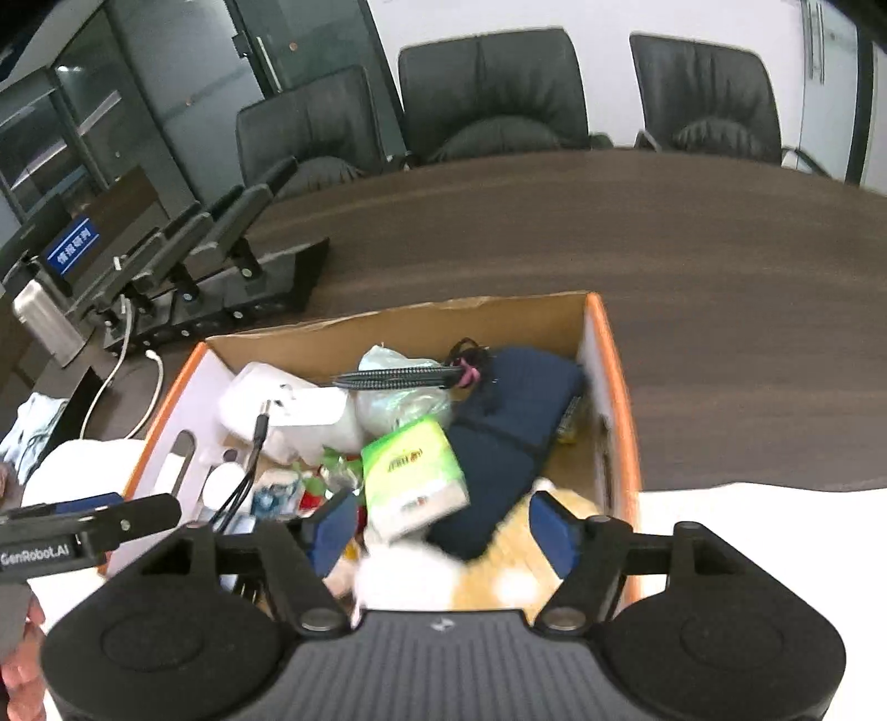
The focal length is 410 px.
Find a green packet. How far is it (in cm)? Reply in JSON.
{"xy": [414, 479], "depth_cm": 19.6}
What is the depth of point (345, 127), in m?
0.988
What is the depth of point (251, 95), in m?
2.061
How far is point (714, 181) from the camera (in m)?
0.439
